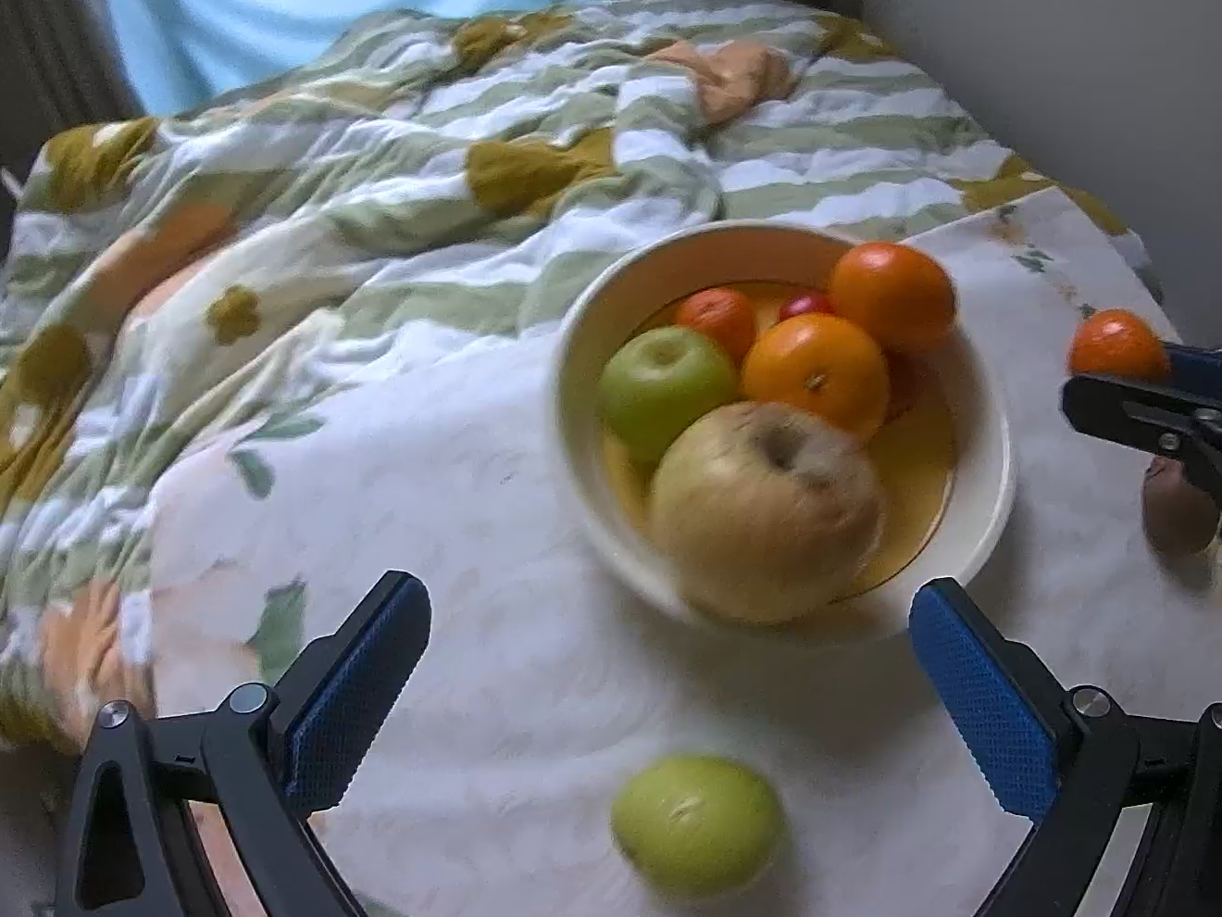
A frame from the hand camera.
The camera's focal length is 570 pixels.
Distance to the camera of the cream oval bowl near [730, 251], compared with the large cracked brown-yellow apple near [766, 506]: farther.
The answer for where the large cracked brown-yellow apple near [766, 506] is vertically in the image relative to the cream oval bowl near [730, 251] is down.
